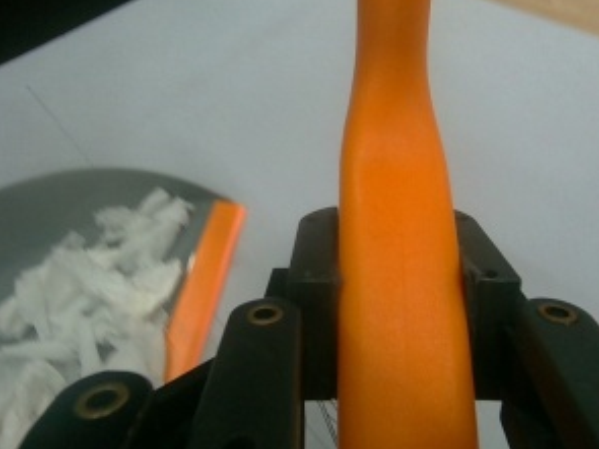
I need to know if the orange brush at (396, 311) is closer than 14 cm to the camera.
yes
What is the distance between the camera and pixel (587, 194)? In cm, please.
20.9
what's the real distance pixel (577, 346) to the orange brush at (396, 311)
In cm, please.
2.8
Tell me how far into the scene pixel (382, 399) sits, measured from the camera. In cm, please.
6.9
Quick one: pixel (29, 409) or pixel (55, 80), which is farther out from the camera?
pixel (55, 80)
I'd like to know the distance between pixel (587, 194) and pixel (177, 324). In cm, please.
21.2
